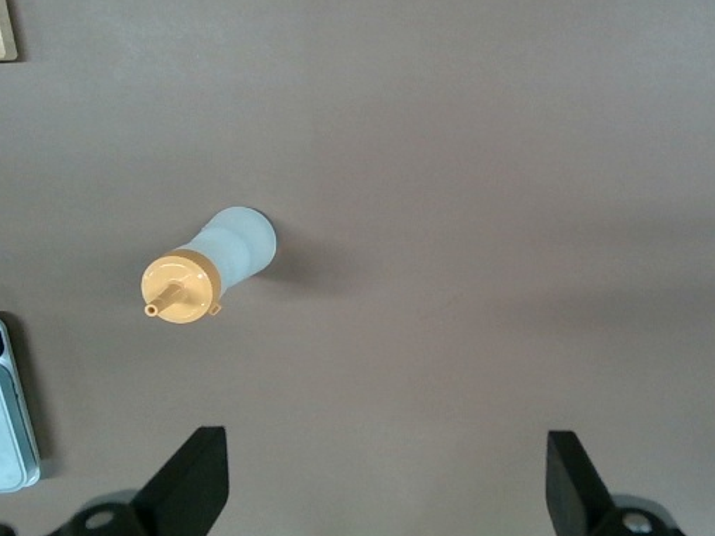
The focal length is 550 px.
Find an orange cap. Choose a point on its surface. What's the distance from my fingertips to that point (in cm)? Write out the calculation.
Where the fingertips would meet: pixel (391, 442), depth ≈ 16.4 cm
Orange cap: pixel (180, 284), depth ≈ 39.8 cm
Ahead = object depth - fingertip depth = 39.8 - 16.4 = 23.4 cm
Right of the fingertips ≈ -17.0 cm
Down from the fingertips ≈ -3.0 cm
Straight-line distance = √(ahead² + right² + down²) = √(23.4² + (-17.0)² + (-3.0)²) = 29.1 cm
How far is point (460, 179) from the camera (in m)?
0.54
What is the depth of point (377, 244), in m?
0.56
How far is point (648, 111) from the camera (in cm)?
52.6
